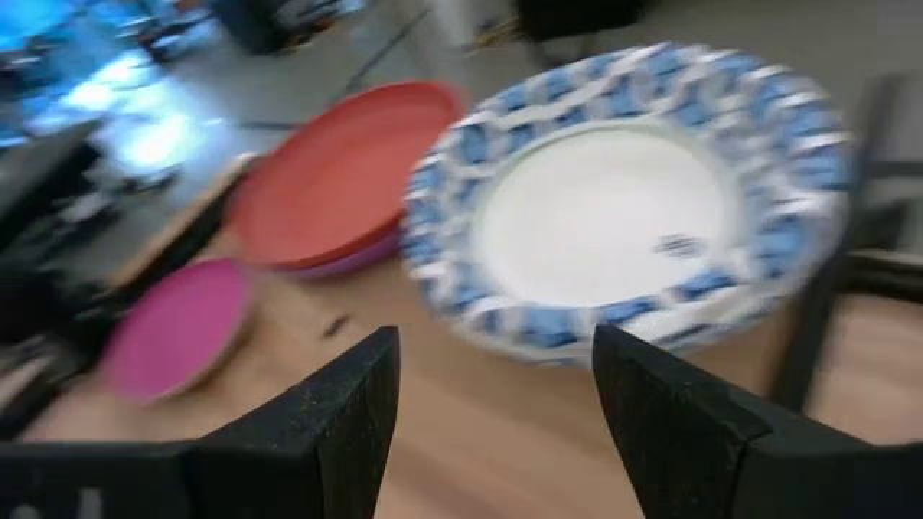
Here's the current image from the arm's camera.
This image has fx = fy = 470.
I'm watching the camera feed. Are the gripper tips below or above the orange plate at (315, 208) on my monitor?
below
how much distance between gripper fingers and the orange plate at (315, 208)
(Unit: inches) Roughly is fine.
11 in
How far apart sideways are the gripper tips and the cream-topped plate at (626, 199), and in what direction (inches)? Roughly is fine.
right 3 in
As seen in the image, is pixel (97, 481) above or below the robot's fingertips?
below
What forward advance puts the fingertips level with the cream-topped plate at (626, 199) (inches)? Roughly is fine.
5 in
